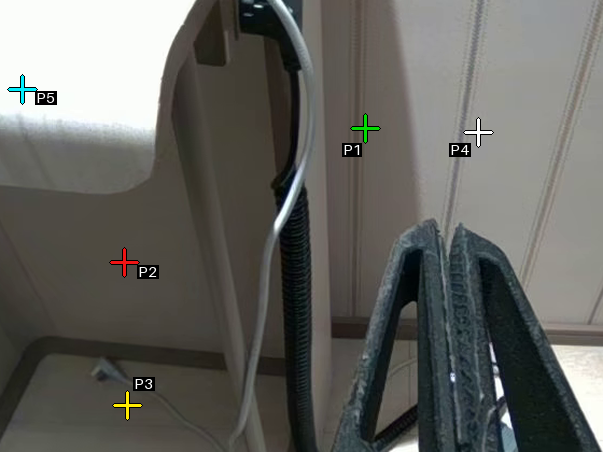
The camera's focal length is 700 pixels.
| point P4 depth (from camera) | 83.0 cm |
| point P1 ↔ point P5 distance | 55.4 cm |
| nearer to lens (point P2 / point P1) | point P1 |
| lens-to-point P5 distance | 33.1 cm |
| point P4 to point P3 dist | 64.6 cm |
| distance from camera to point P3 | 105.9 cm |
